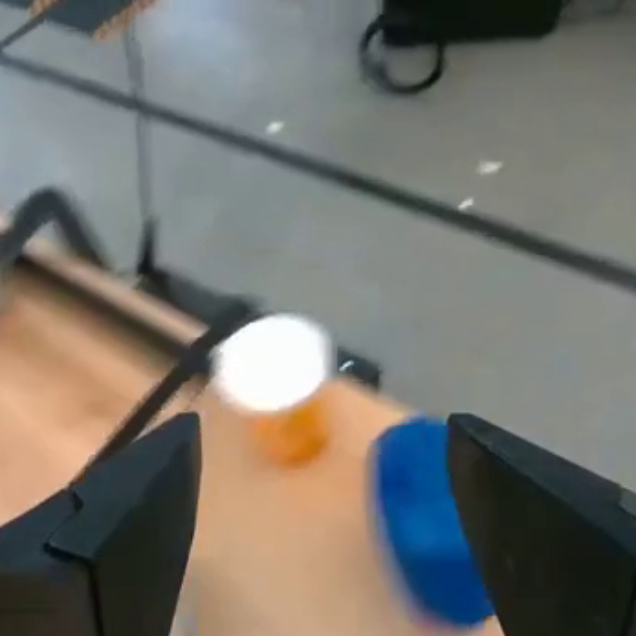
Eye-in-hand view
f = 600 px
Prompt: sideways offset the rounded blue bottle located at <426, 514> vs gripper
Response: About 3.7cm right.

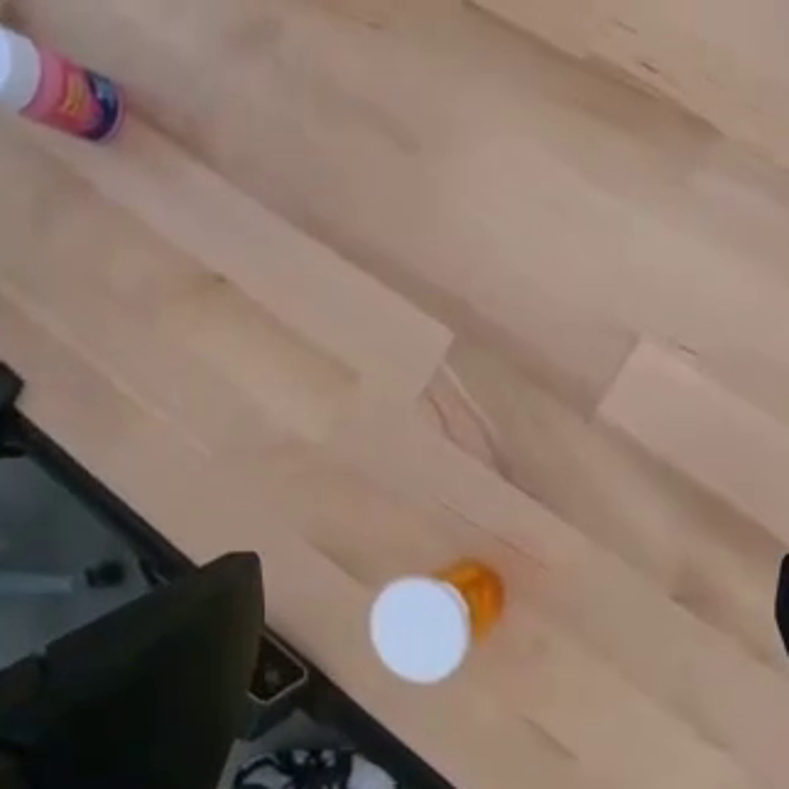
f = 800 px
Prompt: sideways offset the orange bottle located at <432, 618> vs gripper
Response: About 2.0cm left.

